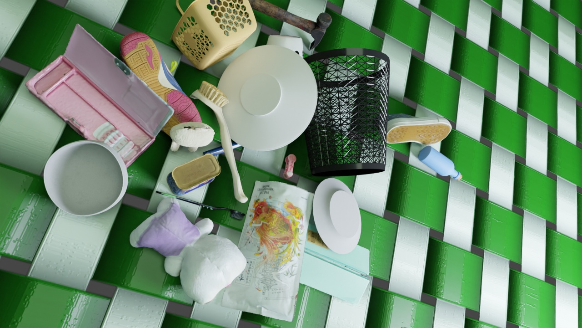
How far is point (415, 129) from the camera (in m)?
1.060
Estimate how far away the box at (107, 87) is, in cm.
79.0
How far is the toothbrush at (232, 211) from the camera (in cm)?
85.0
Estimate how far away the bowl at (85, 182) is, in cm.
74.7
